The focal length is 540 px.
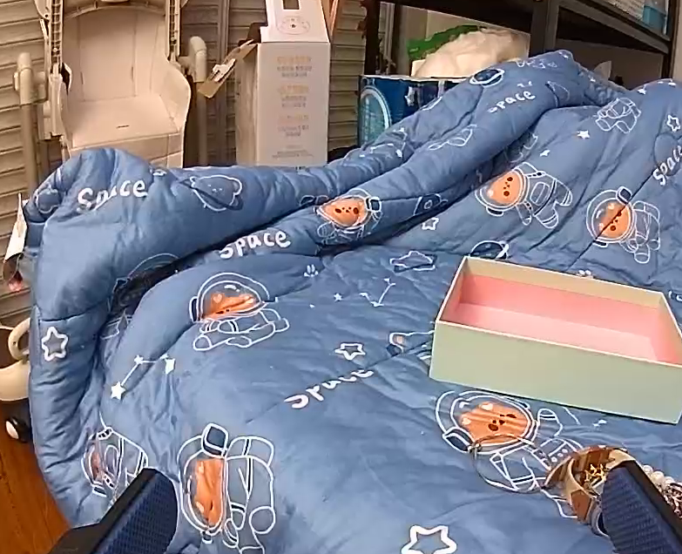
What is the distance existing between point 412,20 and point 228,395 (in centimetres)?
215.2

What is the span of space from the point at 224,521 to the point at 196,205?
29.9cm

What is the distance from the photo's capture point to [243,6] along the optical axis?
5.360 ft

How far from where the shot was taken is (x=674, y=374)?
32.5 cm

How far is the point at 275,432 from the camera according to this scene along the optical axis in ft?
1.06

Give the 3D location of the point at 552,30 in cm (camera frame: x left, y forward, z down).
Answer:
(-38.6, 87.6, -47.2)

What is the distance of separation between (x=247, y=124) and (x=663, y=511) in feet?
2.89

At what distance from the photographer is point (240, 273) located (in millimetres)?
495

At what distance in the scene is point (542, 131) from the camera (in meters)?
0.69

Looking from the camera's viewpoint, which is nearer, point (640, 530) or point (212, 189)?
point (640, 530)

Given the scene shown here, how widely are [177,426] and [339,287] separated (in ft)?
0.72

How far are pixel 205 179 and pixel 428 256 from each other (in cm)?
27.1

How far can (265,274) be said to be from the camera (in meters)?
0.51

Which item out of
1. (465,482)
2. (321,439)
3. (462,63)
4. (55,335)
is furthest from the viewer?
(462,63)

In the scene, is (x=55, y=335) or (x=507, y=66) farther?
(x=507, y=66)

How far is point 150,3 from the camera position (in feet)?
4.36

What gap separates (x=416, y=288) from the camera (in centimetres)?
53.8

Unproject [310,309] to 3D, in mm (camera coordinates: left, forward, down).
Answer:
(27, 471, 29)

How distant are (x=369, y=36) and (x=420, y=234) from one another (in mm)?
802

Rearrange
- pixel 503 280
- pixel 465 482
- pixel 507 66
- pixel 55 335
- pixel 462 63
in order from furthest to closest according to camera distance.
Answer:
1. pixel 462 63
2. pixel 507 66
3. pixel 503 280
4. pixel 55 335
5. pixel 465 482

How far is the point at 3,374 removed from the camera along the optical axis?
1115 mm

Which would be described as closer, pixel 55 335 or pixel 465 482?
pixel 465 482

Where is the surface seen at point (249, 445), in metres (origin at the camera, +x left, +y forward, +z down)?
(0.058, 0.319, 0.104)
